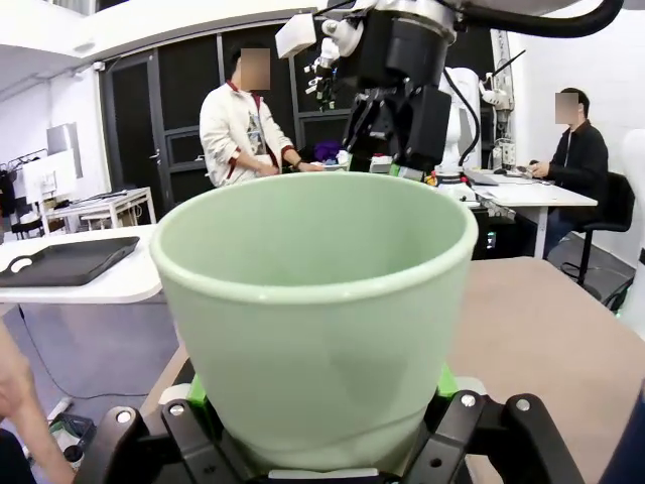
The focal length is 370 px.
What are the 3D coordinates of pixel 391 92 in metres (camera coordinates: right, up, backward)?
(0.060, 0.135, -0.291)

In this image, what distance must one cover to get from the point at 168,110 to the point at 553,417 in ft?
15.691

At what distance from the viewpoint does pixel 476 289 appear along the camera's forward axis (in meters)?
0.522

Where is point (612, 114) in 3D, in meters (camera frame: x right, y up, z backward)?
(2.540, 1.175, -2.290)

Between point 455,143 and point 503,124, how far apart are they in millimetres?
3377

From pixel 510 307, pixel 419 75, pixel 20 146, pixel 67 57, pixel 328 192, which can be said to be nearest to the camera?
pixel 328 192

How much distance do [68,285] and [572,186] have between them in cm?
248.9

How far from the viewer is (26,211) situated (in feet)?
11.221

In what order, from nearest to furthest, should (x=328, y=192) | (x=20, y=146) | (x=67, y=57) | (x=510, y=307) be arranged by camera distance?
1. (x=328, y=192)
2. (x=510, y=307)
3. (x=67, y=57)
4. (x=20, y=146)

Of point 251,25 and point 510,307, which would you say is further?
point 251,25

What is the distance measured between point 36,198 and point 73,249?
9.999 ft

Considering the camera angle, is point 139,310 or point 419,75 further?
point 139,310

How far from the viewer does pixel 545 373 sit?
31.9 cm

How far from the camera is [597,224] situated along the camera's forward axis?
1.879 m

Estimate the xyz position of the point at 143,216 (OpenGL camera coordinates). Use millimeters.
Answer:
(-1850, 341, -3475)

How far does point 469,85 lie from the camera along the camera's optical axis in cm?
286.7

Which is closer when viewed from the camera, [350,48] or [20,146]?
[350,48]

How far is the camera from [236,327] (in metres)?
0.065

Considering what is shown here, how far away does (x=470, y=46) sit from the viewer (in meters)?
4.072

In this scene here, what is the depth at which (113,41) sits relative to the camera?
3.585m

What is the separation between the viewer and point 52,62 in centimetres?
340.3

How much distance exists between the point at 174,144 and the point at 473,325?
178.66 inches

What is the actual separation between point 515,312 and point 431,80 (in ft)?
1.097
